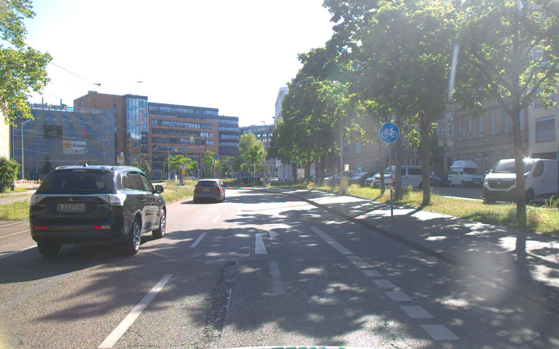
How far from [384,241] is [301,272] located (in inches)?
184

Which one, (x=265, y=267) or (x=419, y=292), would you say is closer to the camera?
(x=419, y=292)

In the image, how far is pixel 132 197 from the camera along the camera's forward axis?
8.92m

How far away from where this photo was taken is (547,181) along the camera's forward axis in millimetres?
20771

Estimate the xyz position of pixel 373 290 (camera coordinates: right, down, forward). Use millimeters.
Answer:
(1253, 1573, 6550)

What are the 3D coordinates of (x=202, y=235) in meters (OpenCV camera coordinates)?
(-2.25, 1.66, 12.94)

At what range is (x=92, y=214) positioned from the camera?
7722 millimetres

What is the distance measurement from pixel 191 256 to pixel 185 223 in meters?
6.88

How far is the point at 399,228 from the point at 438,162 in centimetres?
4835

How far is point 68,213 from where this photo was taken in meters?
7.75

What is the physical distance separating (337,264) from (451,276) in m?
1.93

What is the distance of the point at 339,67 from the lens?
22.5 meters

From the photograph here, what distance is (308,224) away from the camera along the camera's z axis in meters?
16.2

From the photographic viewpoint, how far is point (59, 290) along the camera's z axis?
6.53 m

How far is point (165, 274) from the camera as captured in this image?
7.49m

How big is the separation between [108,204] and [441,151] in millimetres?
53725

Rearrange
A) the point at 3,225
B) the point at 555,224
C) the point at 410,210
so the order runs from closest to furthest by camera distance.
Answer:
the point at 555,224
the point at 3,225
the point at 410,210

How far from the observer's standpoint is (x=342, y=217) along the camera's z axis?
748 inches

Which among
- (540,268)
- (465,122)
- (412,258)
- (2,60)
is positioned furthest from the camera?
(465,122)

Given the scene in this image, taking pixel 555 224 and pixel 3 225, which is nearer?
pixel 555 224

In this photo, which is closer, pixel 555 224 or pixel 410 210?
pixel 555 224

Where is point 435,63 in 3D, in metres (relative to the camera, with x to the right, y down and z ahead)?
(4.98, -3.39, 15.40)

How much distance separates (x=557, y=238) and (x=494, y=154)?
38.9m
